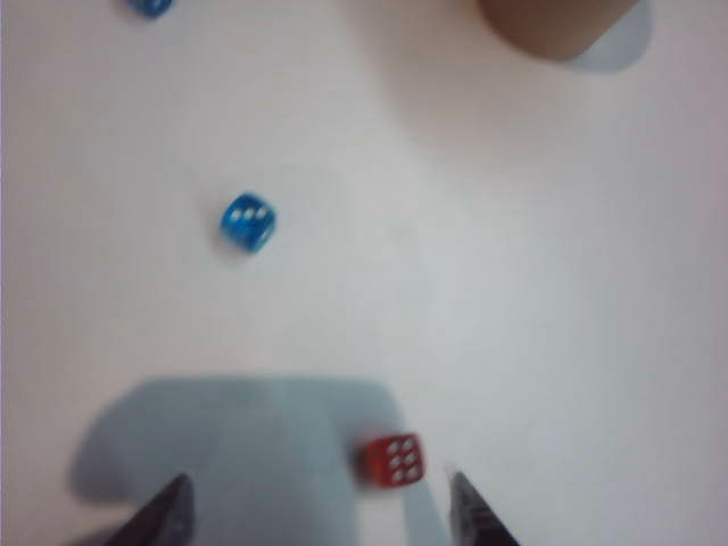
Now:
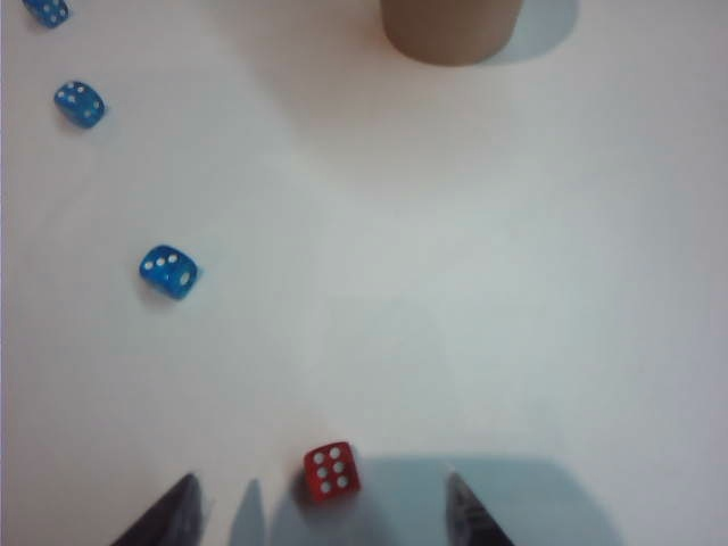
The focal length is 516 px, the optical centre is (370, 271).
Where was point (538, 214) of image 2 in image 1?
[589, 238]
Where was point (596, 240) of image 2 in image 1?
[632, 273]
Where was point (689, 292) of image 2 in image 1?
[695, 335]
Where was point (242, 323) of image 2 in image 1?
[315, 292]
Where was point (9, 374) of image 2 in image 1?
[58, 304]
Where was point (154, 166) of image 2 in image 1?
[224, 95]
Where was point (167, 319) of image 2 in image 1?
[238, 273]
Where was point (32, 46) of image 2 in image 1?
out of view
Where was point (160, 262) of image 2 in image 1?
[248, 214]
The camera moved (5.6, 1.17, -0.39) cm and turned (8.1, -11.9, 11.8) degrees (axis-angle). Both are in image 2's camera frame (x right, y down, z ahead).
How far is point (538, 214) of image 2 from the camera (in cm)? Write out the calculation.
Same point in image 1: (589, 238)
Lens distortion: small
With the camera's turn undone = (589, 238) rotated by (-8.1, 11.9, -11.8) degrees = (722, 250)
Shift in x = 722 - 538 = 184 px
Pixels from centre = 722 - 370 = 352 px
Depth = (focal length * move right - pixels from centre * move ahead) / shift = (516 * 5.6 - 352 * (-0.39)) / 184 = (2889.6 - (-137.28)) / 184 = 3026.88 / 184 = 16.5 cm
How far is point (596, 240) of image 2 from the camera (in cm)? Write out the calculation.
Same point in image 1: (632, 273)
Lens distortion: small
With the camera's turn undone = (632, 273) rotated by (-8.1, 11.9, -11.8) degrees = (788, 278)
Shift in x = 788 - 596 = 192 px
Pixels from centre = 788 - 370 = 418 px
Depth = (focal length * move right - pixels from centre * move ahead) / shift = (516 * 5.6 - 418 * (-0.39)) / 192 = (2889.6 - (-163.02)) / 192 = 3052.62 / 192 = 15.9 cm
